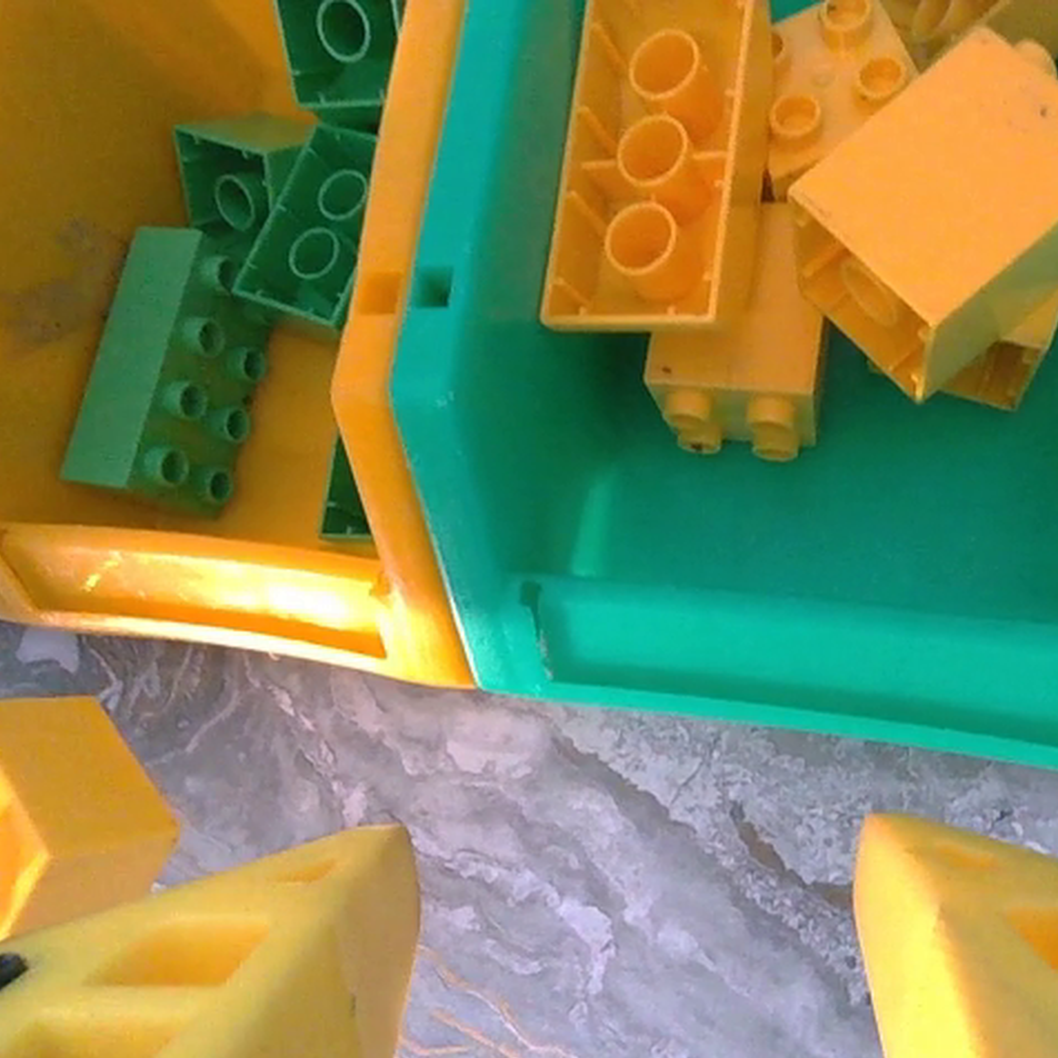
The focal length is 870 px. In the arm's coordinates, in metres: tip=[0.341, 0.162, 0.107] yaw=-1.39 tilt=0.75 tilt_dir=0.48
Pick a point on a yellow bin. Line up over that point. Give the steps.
Yellow bin: at (50, 105)
Where the gripper would land: (755, 820)
Offset right in the picture ≈ -0.127 m
Offset up in the picture ≈ 0.144 m
Picture right, in the arm's axes = (cos(yaw), sin(yaw)) = (cos(-1.39), sin(-1.39)) = (0.180, -0.984)
Picture up, in the arm's axes = (-sin(yaw), cos(yaw)) = (0.984, 0.180)
Move = offset right × picture right + offset up × picture up = -0.127 × (0.180, -0.984) + 0.144 × (0.984, 0.180) = (0.119, 0.151) m
Goal = tip + move = (0.341, 0.162) + (0.119, 0.151) = (0.460, 0.313) m
Distance to move = √(0.119² + 0.151²) = 0.192 m
Lined up before moving (within 0.02 m)? 0.192 ≥ 0.02, so no
